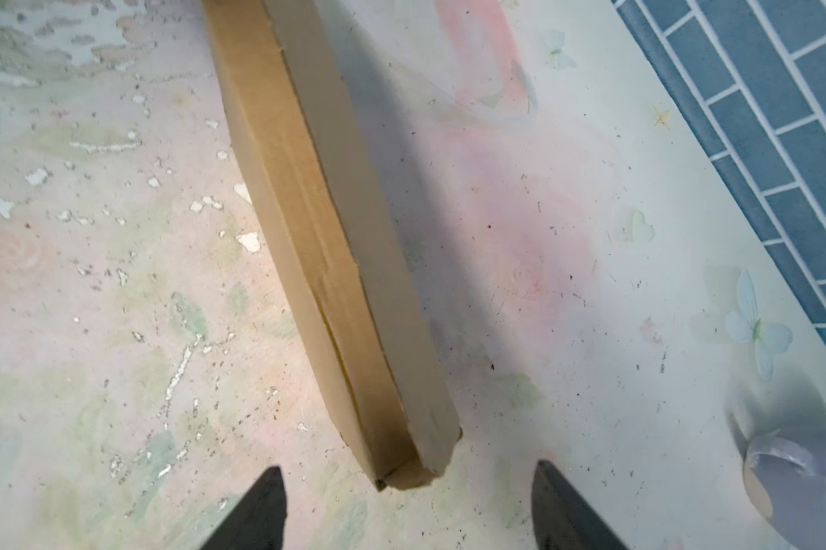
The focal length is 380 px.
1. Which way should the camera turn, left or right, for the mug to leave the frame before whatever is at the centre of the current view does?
Left
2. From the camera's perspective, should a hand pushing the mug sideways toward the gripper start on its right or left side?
Right
